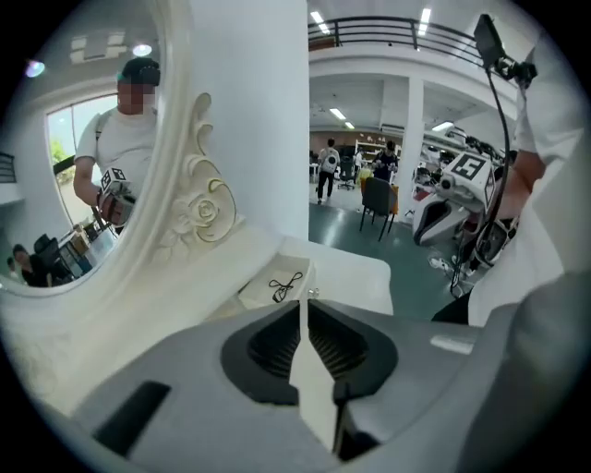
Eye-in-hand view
**does the camera sit more than 2.7 ft from the surface at column 343, row 275**
No.

**Out of the surface at column 349, row 225 and the surface at column 224, row 214, which is closer in?**
The surface at column 224, row 214.

**Please estimate how far the surface at column 370, row 188 lies from the surface at column 343, row 275.**
4.8 ft.

**Find out if the surface at column 384, row 184 is farther than 7.8 ft from the camera**
No.

**Give me the depth of the surface at column 288, row 229.**
2.4 ft.

**Estimate how far from the lens the surface at column 370, row 188 is.**
4.8 ft.

